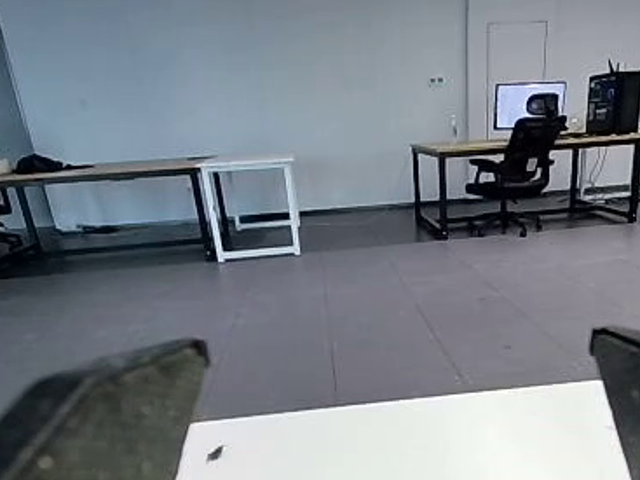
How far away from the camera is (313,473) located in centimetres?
34.7

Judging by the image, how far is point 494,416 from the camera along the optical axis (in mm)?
390

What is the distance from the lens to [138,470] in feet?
0.240

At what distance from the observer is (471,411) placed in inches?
15.67

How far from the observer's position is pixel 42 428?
0.196 feet

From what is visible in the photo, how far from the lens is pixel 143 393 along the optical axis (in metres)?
0.077

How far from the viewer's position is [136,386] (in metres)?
0.075

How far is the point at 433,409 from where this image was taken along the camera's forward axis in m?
0.402

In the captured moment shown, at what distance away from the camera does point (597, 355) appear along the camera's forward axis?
0.095 meters
